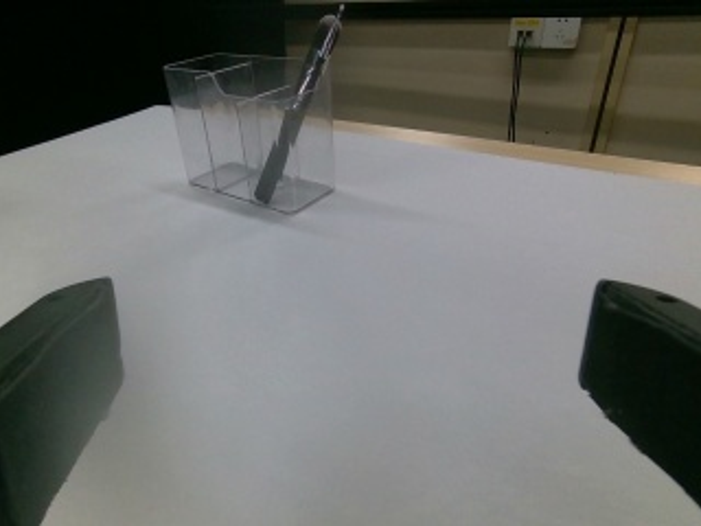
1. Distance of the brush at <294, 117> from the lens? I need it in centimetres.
32.7 centimetres from the camera.
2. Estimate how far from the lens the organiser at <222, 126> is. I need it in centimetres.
It's roughly 34.9 centimetres from the lens.
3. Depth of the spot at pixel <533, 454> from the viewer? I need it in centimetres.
It's about 18.2 centimetres away.
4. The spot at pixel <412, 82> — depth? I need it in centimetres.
154.7 centimetres.
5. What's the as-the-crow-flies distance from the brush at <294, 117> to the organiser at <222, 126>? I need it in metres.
About 0.062 metres apart.
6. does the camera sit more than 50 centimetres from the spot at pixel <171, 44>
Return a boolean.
True
